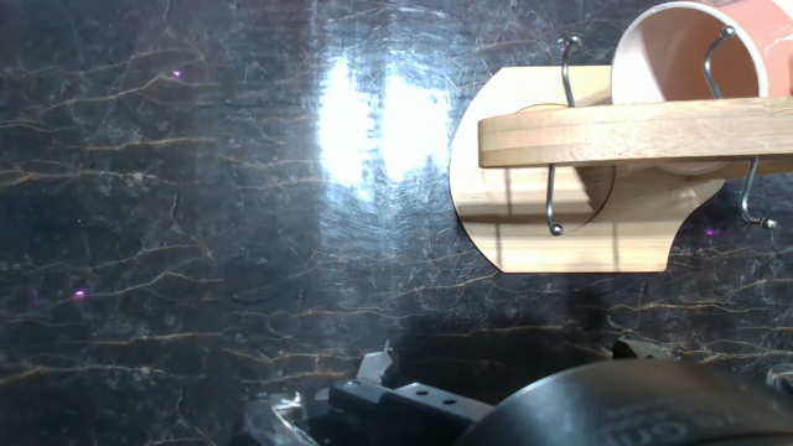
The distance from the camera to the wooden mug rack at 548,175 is 16 in.
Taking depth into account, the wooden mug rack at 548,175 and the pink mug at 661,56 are 5 in apart.
